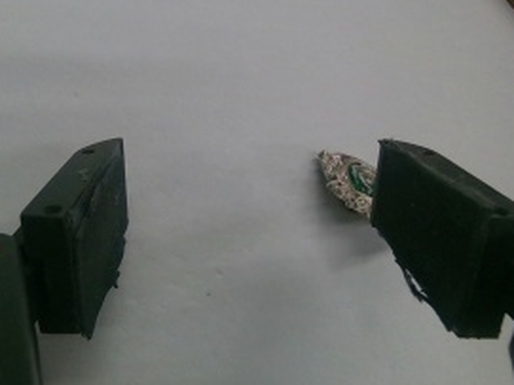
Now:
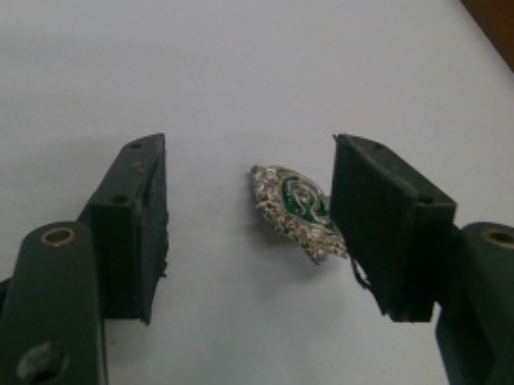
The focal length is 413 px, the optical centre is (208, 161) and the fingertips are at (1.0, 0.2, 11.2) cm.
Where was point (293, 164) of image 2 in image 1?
[354, 152]
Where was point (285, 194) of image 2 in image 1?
[352, 176]
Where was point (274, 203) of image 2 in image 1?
[343, 182]
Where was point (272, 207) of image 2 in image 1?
[341, 185]
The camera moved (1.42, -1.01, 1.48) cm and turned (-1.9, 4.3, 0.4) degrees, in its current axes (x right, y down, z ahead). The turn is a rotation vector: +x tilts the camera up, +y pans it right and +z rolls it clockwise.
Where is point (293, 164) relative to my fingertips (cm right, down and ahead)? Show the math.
Match in image 1: (354, 152)
Lens distortion: small
Corrected for the turn = (354, 152) rotated by (1.9, -4.3, -0.4) degrees = (320, 138)
Parallax in x = 320 - 293 = 27 px
Pixels from centre = 320 - 208 = 112 px
Depth = (focal length * move right - pixels from centre * move ahead) / parallax = (413 * 1.42 - 112 * 1.48) / 27 = (586.46 - 165.76) / 27 = 420.7 / 27 = 15.6 cm
Right of the camera = (x - centre x) * depth / focal length = (293 - 208) * 15.6 / 413 = 3.2 cm
Down from the camera = (y - centre y) * depth / focal length = (164 - 161) * 15.6 / 413 = 0.1 cm
From the fingertips = (right, down, depth) - fingertips = (3.2, 0.1, 15.6) - (1.0, 0.2, 11.2) = (2.2, -0.1, 4.4) cm
Is that point where the fingertips would close? no
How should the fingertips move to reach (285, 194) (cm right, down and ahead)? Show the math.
Match in image 1: (352, 176)
Lens distortion: small
Corrected for the turn = (352, 176) rotated by (1.9, -4.3, -0.4) degrees = (318, 161)
Parallax in x = 318 - 285 = 33 px
Pixels from centre = 318 - 208 = 110 px
Depth = (focal length * move right - pixels from centre * move ahead) / parallax = (413 * 1.42 - 110 * 1.48) / 33 = (586.46 - 162.8) / 33 = 423.66 / 33 = 12.8 cm
Right of the camera = (x - centre x) * depth / focal length = (285 - 208) * 12.8 / 413 = 2.4 cm
Down from the camera = (y - centre y) * depth / focal length = (194 - 161) * 12.8 / 413 = 1.0 cm
From the fingertips = (right, down, depth) - fingertips = (2.4, 1.0, 12.8) - (1.0, 0.2, 11.2) = (1.4, 0.8, 1.6) cm
Is that point where the fingertips would close? maybe
